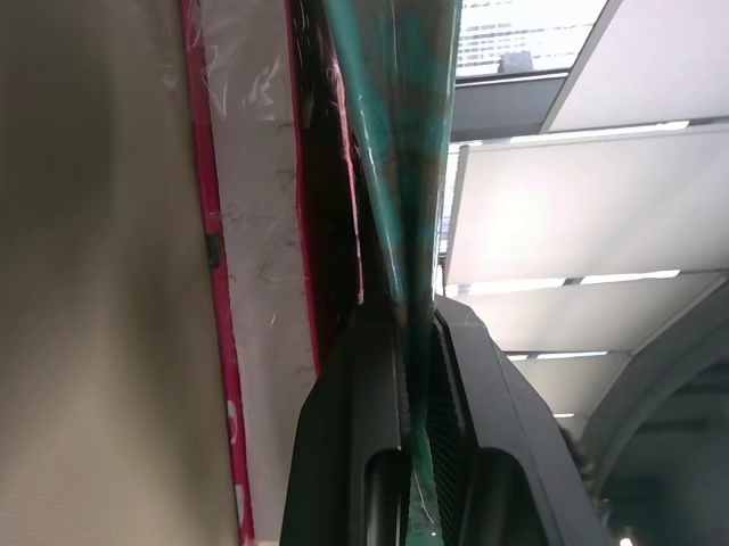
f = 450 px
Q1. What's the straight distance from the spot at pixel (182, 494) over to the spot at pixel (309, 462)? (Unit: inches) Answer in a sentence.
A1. The vector from the spot at pixel (182, 494) to the spot at pixel (309, 462) has a length of 2.4 in.

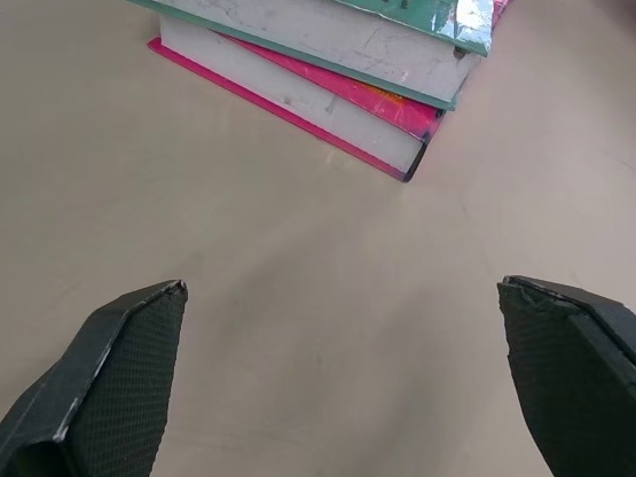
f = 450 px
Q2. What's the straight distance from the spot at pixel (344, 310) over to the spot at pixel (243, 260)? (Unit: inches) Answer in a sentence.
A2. The vector from the spot at pixel (344, 310) to the spot at pixel (243, 260) has a length of 1.7 in.

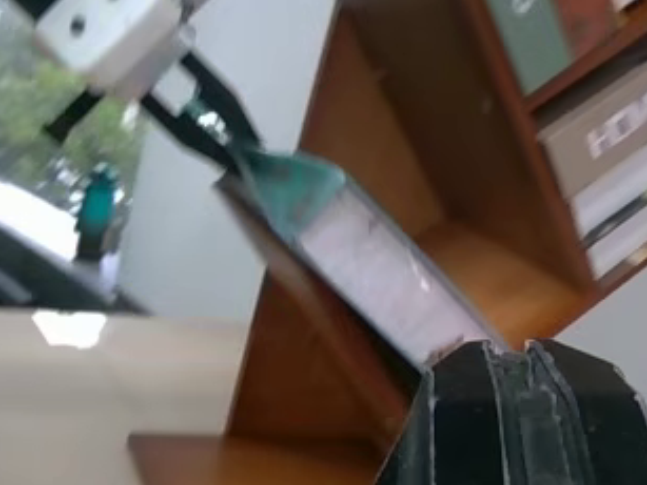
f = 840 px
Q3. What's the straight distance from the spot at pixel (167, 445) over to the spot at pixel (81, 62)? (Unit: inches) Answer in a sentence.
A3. The vector from the spot at pixel (167, 445) to the spot at pixel (81, 62) has a length of 10.3 in.

